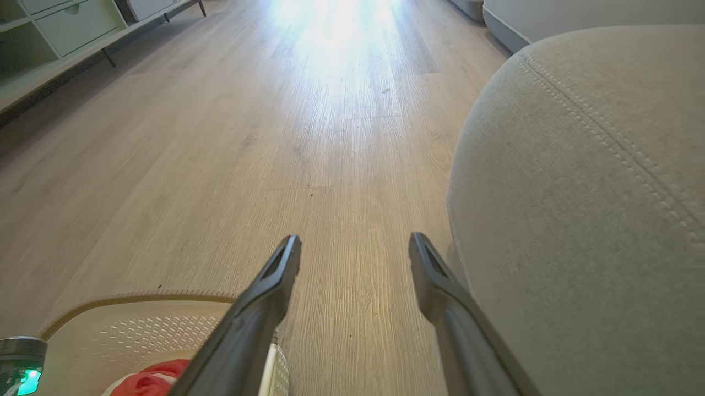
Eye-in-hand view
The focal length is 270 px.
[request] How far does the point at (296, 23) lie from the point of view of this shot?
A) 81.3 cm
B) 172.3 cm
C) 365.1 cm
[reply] B
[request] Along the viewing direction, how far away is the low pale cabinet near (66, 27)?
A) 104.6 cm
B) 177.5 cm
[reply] A
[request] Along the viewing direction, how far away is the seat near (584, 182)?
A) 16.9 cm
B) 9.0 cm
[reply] A
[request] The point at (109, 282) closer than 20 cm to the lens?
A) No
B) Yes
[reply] A
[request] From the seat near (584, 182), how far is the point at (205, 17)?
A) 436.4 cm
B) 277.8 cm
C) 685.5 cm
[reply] B
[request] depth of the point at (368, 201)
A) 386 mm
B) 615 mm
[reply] B
